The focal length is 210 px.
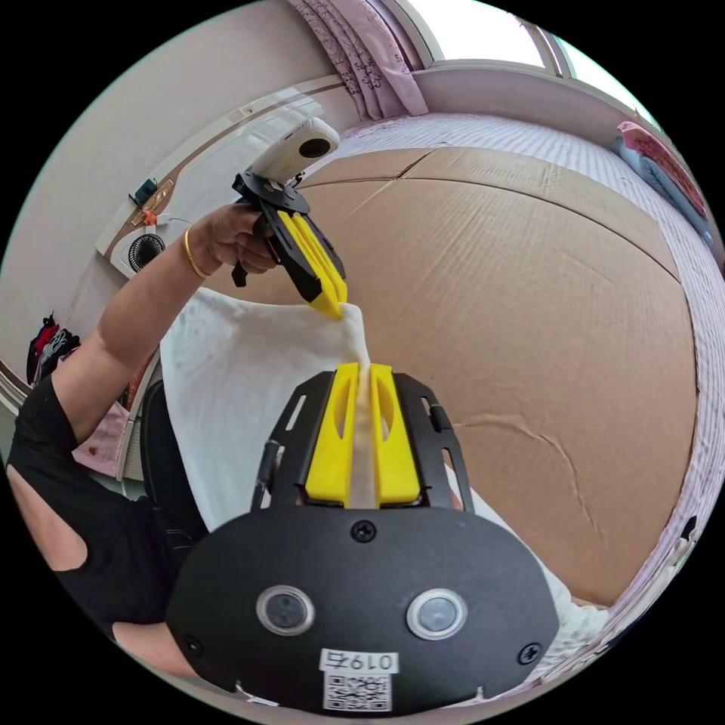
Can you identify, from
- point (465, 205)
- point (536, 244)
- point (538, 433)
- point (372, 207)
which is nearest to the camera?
point (538, 433)

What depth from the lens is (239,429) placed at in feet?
0.894

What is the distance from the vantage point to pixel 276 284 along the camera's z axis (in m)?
0.393

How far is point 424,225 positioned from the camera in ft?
1.040

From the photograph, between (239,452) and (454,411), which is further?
(239,452)

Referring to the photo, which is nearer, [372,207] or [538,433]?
[538,433]

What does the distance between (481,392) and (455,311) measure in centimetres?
10.1

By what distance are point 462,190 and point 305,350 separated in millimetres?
453

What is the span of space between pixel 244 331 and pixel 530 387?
428 mm

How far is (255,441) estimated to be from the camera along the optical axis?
254 mm

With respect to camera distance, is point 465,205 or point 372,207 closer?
point 465,205

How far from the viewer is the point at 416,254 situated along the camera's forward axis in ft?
0.963

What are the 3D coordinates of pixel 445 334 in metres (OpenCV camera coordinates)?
(0.091, -0.037, 0.230)

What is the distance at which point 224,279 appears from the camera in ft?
1.767

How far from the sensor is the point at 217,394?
32.0 cm

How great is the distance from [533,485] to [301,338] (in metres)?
0.311

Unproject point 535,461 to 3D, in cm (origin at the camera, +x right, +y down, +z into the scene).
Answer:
(15.9, 8.9, 14.9)

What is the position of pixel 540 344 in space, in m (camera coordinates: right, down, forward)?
(0.191, -0.024, 0.185)

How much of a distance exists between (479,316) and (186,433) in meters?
0.535

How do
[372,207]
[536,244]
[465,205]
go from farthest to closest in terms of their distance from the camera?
[372,207] > [465,205] > [536,244]

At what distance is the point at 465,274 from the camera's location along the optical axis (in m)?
0.251

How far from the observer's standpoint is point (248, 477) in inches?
9.35

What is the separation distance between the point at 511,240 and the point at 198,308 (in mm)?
766
